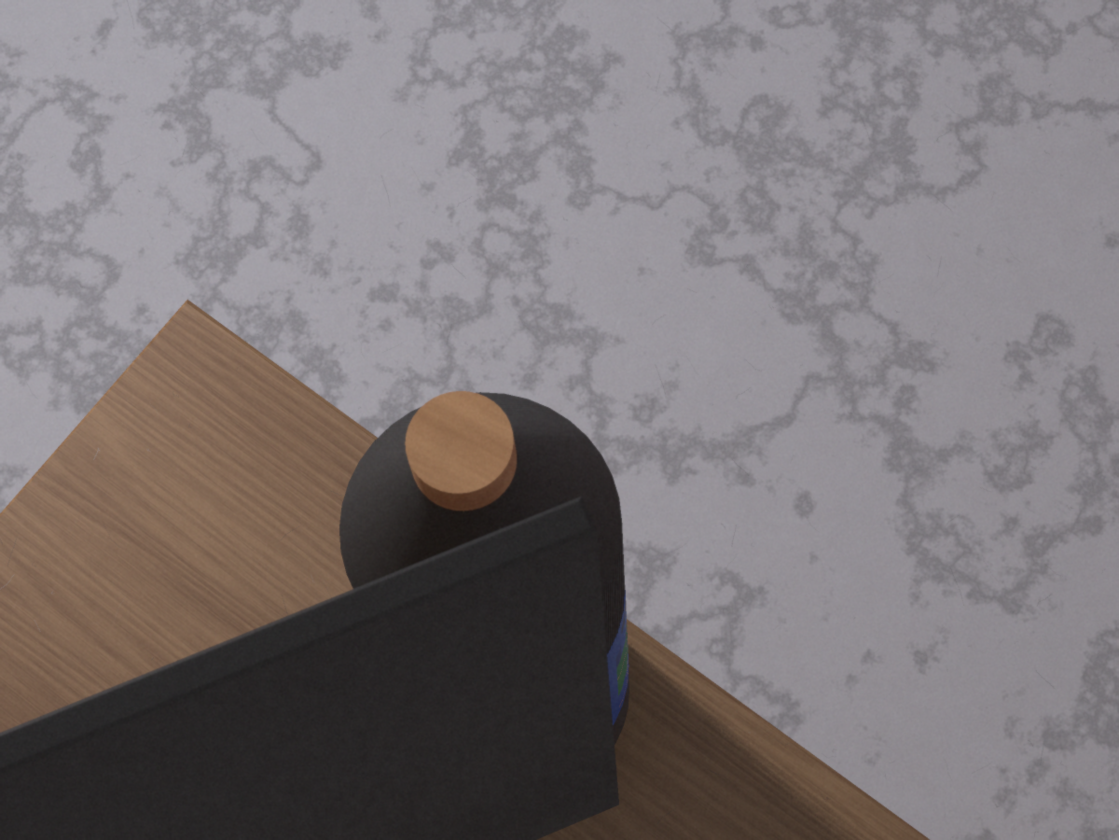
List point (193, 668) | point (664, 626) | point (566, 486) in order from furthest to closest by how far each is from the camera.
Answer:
point (664, 626) > point (566, 486) > point (193, 668)

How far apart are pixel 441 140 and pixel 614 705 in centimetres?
120.6

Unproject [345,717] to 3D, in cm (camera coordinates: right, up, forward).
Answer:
(-4.8, -6.7, 49.3)

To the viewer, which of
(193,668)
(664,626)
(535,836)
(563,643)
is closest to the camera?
(193,668)

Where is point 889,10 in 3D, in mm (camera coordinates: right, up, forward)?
(301, 374, 1995)

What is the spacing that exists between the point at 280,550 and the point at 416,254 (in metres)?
1.031

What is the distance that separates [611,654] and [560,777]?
0.098 meters

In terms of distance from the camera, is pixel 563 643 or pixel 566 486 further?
pixel 566 486

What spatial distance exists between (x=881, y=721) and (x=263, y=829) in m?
1.267

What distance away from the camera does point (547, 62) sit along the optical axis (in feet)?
6.533

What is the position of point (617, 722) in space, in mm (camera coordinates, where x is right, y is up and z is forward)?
(23, -120, 862)

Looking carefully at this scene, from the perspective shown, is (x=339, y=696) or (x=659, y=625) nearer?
(x=339, y=696)

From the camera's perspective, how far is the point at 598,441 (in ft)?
6.120

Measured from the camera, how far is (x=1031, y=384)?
186.7cm

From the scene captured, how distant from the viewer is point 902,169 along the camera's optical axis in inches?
76.40

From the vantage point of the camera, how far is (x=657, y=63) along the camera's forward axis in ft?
6.517

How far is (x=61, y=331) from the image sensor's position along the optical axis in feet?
6.299

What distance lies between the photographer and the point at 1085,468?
1840 mm

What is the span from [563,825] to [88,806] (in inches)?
11.16

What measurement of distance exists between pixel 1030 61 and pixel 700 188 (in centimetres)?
32.4

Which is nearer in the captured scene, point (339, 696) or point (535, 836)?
point (339, 696)

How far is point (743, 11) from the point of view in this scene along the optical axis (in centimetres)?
200.1

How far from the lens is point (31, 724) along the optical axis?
1.411 feet
